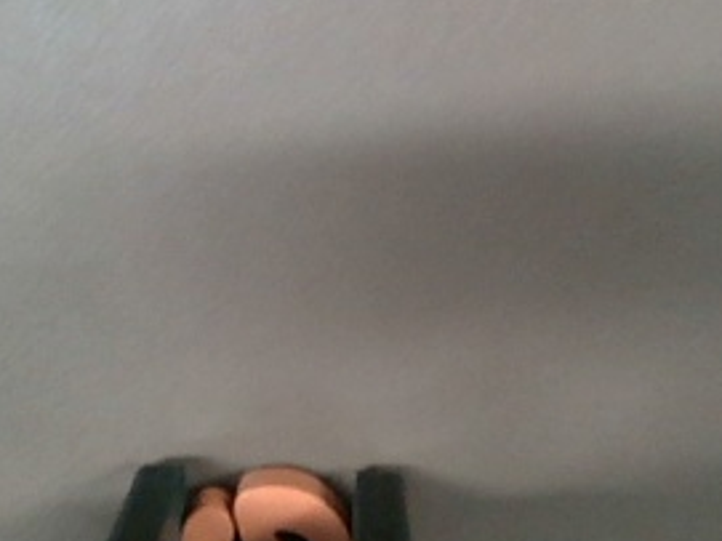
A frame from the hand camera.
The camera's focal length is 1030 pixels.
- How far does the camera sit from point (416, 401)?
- 16.2 cm.
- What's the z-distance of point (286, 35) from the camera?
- It's roughly 15.2 cm from the lens.
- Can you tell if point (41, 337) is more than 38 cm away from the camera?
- Nope
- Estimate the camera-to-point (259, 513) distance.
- It's 15.1 cm away.
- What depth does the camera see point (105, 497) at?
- It's 16.7 cm away.
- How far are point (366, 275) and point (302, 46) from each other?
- About 3.6 cm.
